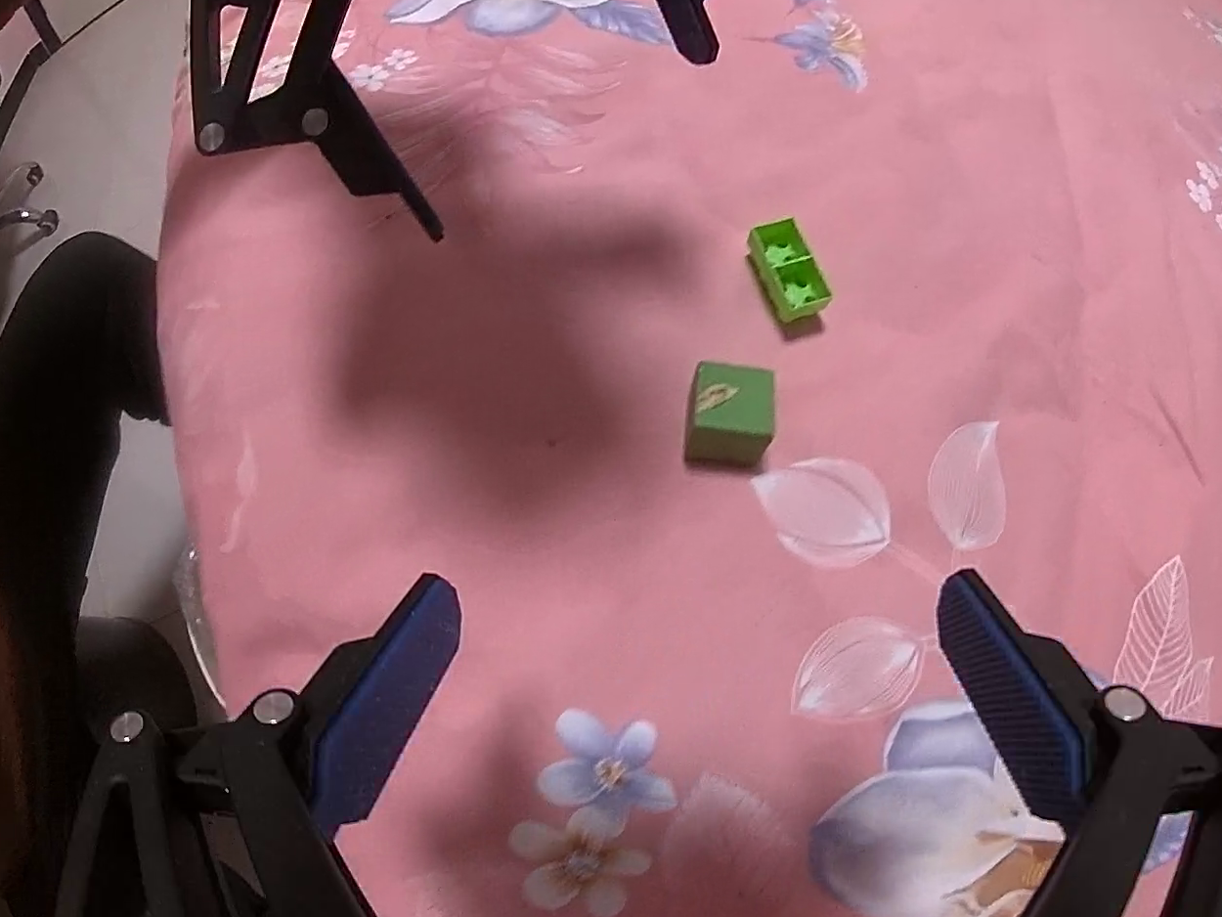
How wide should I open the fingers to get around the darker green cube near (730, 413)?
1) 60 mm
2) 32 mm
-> 2) 32 mm
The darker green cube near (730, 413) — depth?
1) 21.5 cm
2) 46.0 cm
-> 1) 21.5 cm
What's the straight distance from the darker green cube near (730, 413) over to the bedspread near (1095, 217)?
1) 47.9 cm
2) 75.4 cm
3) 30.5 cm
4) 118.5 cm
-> 3) 30.5 cm
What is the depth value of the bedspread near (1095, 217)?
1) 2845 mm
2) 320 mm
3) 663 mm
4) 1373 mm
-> 2) 320 mm
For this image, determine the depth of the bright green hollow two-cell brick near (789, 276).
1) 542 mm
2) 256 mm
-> 2) 256 mm
